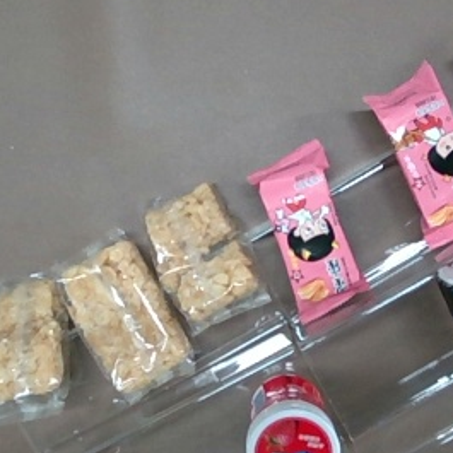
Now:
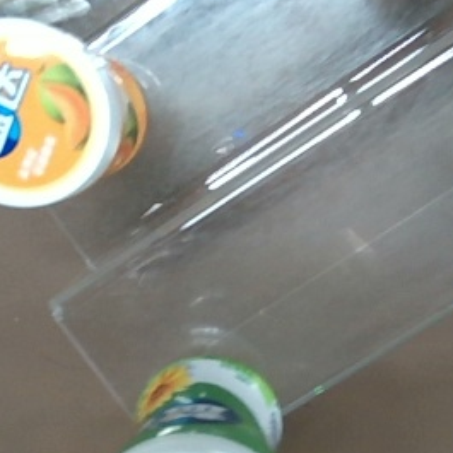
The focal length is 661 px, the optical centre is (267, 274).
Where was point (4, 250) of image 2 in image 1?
out of view
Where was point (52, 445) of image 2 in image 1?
out of view
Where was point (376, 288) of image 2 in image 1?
out of view
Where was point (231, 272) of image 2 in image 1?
out of view
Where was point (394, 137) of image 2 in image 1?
out of view
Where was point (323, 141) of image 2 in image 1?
out of view
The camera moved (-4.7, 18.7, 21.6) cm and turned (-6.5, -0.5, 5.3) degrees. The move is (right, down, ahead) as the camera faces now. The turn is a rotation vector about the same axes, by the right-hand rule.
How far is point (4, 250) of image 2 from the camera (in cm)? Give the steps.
Match in image 1: out of view, so can't triangulate
Estimated depth ≈ 37.6 cm
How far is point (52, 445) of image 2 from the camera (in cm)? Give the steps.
Match in image 1: out of view, so can't triangulate
Estimated depth ≈ 40.2 cm
